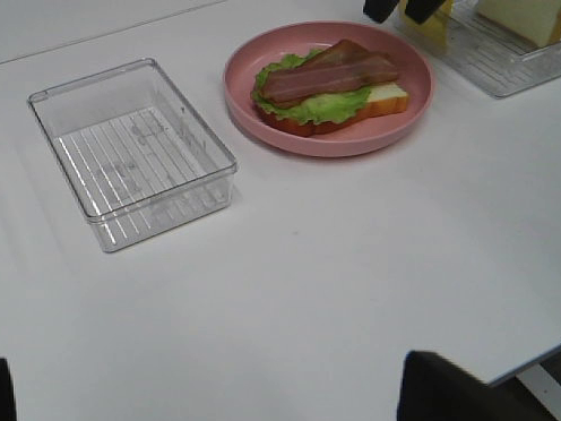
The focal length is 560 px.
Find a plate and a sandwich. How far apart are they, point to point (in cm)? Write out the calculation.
Plate: pixel (369, 135), depth ≈ 54.0 cm
Sandwich: pixel (324, 91), depth ≈ 54.6 cm
Difference in the image plane ≈ 6.1 cm
Depth difference = 54.6 - 54.0 = 0.6 cm
Total distance = √(difference in the image plane² + depth difference²) = √(6.1² + 0.6²) = 6.1 cm
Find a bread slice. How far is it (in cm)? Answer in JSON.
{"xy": [386, 99], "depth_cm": 54.6}
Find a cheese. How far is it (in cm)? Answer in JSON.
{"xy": [537, 22], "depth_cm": 60.9}
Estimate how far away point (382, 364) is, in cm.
38.9
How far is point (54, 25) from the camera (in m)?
0.72
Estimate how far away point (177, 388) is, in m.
0.39
